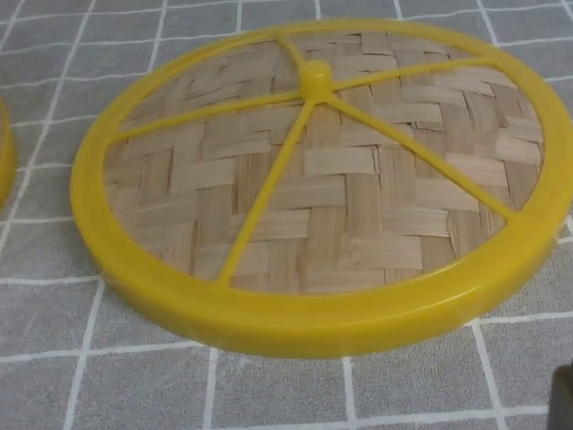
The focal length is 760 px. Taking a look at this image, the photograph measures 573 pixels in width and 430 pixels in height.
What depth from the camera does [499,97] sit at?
1.106 ft

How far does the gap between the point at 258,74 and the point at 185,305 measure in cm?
13.1

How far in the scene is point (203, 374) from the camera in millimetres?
272

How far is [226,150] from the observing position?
322 mm

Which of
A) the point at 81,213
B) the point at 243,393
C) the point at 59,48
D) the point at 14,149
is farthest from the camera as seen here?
the point at 59,48

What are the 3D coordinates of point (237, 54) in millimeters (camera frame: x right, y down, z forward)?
(-24, -81, 387)

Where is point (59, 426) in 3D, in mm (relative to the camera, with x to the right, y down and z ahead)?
(-78, 73, 263)

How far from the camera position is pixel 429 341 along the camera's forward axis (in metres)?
0.272

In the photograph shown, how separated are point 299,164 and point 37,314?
12.0 centimetres

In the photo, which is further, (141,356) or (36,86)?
(36,86)

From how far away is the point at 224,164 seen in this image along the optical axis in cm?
31.6

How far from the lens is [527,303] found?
28.1cm

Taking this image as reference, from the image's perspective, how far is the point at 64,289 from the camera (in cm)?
31.3

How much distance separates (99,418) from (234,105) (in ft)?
0.484

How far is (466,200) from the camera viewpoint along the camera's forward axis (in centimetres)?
28.9

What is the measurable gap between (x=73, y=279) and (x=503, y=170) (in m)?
0.181

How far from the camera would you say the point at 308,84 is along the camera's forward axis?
326 mm

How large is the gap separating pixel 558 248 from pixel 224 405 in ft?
0.474

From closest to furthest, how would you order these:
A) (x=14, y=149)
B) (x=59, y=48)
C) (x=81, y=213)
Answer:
(x=81, y=213) < (x=14, y=149) < (x=59, y=48)

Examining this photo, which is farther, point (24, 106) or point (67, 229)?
point (24, 106)

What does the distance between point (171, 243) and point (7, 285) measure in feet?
0.249

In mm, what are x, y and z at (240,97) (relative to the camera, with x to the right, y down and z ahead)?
(-21, -53, 346)
